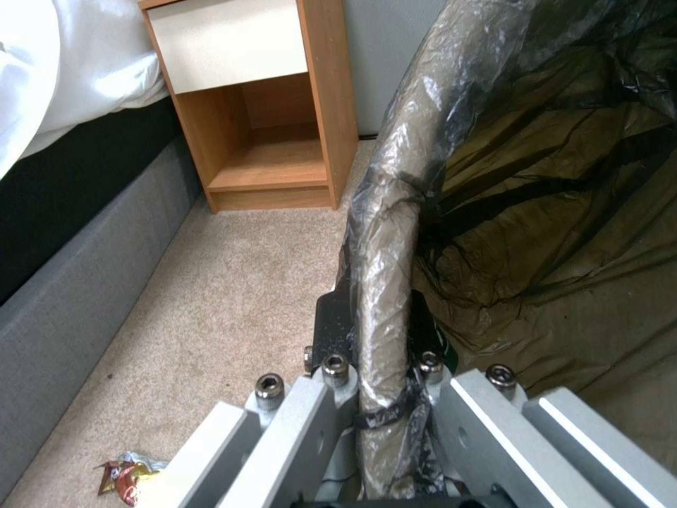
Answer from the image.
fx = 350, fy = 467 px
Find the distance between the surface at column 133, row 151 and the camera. 867 millimeters.
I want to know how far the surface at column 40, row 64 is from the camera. 647 millimeters.
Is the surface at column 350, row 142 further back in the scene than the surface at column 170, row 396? Yes.
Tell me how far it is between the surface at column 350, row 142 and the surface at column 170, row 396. 726 millimeters.
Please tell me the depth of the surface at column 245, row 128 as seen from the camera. 1231 millimeters.
